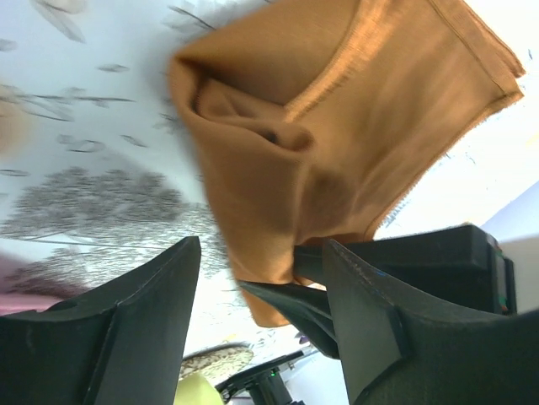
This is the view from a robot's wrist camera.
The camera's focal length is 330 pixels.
**Question:** Is the cloth near (318, 105) less than 3.5cm from the gripper's fingertips?
**Answer:** no

